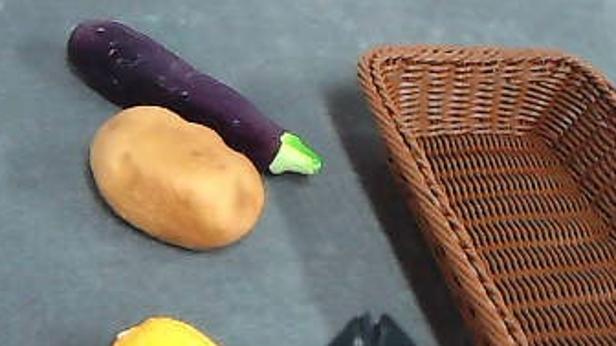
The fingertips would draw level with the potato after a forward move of 272 mm.
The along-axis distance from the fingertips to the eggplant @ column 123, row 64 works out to 372 mm.
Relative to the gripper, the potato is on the left.
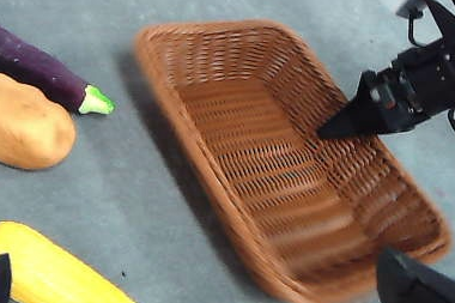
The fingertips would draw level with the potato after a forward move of 270 mm.
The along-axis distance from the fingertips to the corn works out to 181 mm.
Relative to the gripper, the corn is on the left.
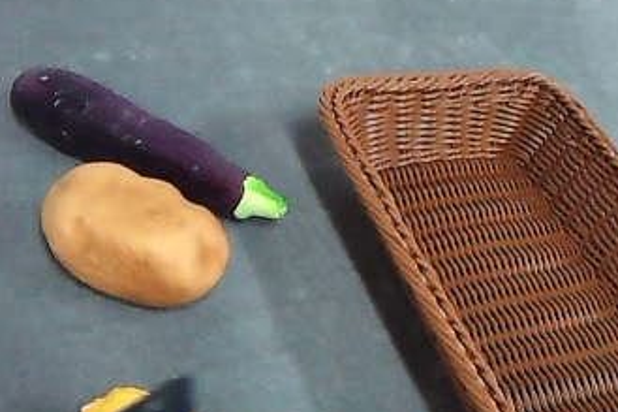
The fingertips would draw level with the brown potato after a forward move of 270 mm.
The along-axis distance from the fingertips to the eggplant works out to 363 mm.
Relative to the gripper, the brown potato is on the left.
